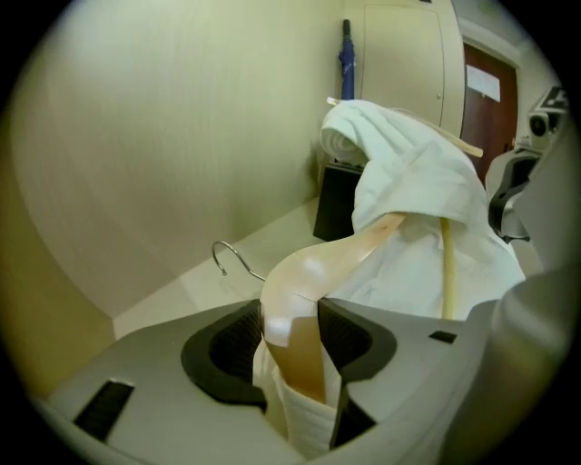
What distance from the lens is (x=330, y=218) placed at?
0.33 metres

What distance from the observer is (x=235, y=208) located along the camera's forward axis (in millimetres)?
315

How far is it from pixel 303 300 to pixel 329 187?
0.26 m

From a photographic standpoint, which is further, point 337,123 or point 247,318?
point 337,123

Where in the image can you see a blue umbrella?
[347, 60]

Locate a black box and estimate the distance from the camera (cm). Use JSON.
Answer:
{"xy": [337, 204], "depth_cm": 30.6}

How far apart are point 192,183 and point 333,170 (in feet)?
0.92

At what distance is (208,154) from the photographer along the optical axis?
0.21m

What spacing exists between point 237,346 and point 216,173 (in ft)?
0.91

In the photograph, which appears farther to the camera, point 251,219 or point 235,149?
point 251,219

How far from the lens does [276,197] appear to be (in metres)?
0.42

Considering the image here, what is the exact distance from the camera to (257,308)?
0.282ft

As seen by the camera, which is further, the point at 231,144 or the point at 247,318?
the point at 231,144

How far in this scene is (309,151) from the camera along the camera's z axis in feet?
1.49

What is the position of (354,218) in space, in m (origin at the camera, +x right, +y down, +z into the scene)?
(0.096, -0.017, 0.192)

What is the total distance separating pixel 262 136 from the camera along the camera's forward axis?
0.29 meters

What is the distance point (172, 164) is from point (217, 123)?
4.24 inches

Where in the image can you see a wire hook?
[240, 257]

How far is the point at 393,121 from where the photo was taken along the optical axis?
206 mm

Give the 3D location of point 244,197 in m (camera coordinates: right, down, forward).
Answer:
(-0.110, -0.080, 0.324)
